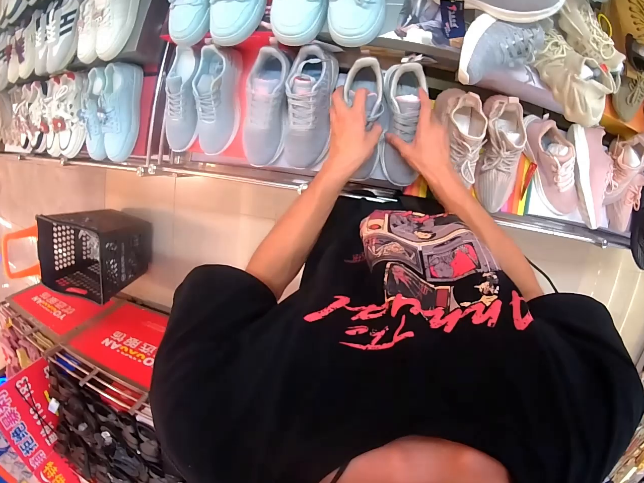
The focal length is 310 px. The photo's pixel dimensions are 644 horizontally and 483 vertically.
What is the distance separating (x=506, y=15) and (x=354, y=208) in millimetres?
413

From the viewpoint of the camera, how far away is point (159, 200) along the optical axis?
1.558m

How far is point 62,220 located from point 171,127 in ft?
3.711

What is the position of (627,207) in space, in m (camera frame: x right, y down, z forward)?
(0.758, -0.064, 0.482)

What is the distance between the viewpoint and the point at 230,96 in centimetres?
58.0

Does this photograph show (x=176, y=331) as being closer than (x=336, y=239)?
Yes

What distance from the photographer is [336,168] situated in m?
0.464

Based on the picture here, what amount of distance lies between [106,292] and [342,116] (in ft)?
4.529

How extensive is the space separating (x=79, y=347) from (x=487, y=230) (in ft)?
5.357

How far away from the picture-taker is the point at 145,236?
5.043 feet

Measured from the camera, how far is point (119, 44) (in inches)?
18.19

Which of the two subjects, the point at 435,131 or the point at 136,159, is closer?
the point at 435,131

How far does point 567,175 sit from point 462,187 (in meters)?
0.297

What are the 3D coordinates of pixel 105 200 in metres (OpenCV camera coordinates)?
(-1.377, -0.225, 1.599)

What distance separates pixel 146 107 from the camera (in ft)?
2.032

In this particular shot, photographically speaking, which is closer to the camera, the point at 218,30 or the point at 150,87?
the point at 218,30

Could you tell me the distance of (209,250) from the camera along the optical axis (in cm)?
173.5

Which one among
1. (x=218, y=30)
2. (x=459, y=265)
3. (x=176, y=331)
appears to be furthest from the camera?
(x=218, y=30)

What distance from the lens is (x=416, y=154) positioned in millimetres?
474

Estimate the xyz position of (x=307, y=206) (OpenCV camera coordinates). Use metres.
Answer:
(-0.022, -0.051, 0.453)

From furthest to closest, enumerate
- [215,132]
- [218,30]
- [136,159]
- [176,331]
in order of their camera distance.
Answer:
[136,159] > [215,132] > [218,30] > [176,331]

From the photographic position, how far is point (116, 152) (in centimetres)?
62.8

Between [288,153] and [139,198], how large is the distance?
4.706 ft
